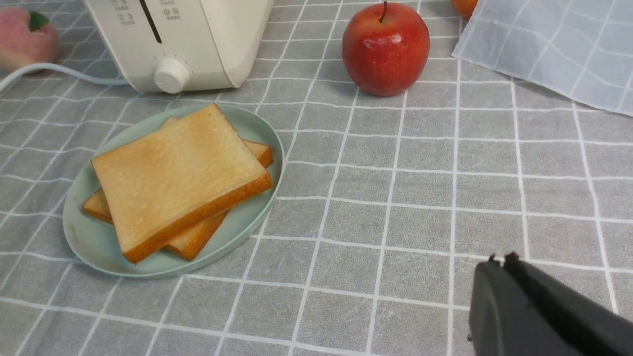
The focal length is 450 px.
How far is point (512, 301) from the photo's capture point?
91 millimetres

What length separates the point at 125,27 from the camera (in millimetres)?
409

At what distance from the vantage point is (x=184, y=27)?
0.403 meters

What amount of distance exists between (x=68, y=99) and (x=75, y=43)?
0.459 ft

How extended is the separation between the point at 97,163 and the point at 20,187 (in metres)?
0.117

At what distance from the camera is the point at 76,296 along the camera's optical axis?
0.339m

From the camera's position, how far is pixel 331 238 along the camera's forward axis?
339 millimetres

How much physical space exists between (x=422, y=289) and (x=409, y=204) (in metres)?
0.072

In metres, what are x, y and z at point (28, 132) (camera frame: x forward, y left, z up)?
(0.488, 0.322, 0.058)

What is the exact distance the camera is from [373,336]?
28.5 centimetres

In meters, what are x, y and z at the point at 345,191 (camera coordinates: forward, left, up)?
(0.367, -0.016, -0.004)

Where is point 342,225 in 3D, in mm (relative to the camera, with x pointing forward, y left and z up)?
(346, -13, -30)

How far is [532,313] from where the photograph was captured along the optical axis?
0.289 feet

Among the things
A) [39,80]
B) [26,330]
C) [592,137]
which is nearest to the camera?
[26,330]

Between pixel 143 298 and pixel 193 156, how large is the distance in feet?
0.379

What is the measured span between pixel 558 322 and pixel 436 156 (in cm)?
30.2

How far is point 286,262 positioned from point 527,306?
0.832 ft

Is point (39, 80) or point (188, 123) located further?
point (39, 80)

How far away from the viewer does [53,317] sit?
0.330m

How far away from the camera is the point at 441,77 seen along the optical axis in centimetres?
44.7

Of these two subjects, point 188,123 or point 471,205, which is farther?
point 188,123

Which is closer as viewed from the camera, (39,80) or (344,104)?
(344,104)

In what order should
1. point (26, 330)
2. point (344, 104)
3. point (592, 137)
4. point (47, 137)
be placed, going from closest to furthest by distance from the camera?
point (26, 330) < point (592, 137) < point (344, 104) < point (47, 137)
